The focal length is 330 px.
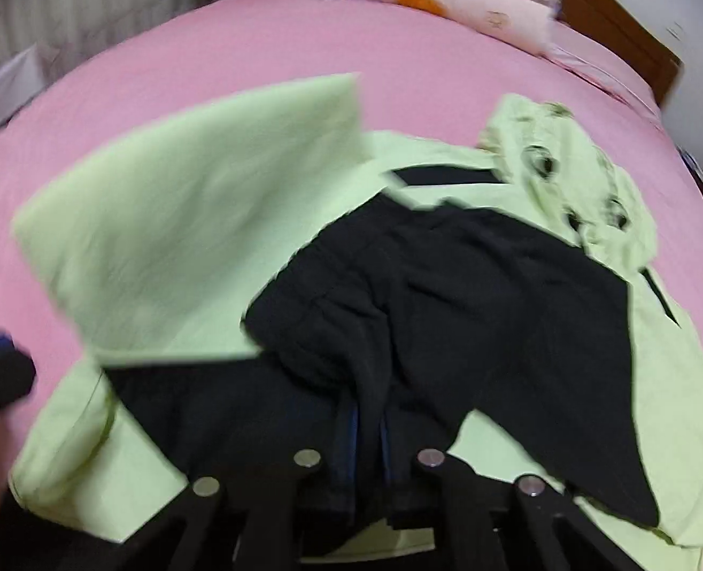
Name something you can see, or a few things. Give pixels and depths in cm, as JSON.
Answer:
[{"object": "bed", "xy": [205, 53], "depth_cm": 39.6}, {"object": "hood", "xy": [563, 165], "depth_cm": 28.5}]

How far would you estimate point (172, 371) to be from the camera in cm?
12.4

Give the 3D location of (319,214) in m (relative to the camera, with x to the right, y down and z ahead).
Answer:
(-0.018, -0.041, 0.186)

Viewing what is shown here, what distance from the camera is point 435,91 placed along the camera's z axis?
377mm

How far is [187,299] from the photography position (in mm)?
127

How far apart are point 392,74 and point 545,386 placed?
42.9 cm

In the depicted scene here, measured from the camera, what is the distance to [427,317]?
14.4cm

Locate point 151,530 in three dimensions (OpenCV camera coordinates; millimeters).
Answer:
(-43, 49, 44)

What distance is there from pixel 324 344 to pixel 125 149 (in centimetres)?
11.0

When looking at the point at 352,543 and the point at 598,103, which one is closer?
the point at 352,543

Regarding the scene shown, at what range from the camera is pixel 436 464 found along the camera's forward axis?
69mm

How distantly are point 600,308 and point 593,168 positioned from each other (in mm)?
205

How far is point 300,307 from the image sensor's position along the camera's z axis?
141 millimetres

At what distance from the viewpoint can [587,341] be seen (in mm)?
178

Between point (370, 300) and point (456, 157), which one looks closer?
point (370, 300)

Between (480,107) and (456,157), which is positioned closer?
(456,157)

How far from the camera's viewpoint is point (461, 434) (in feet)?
0.456

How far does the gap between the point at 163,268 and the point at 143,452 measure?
0.083m
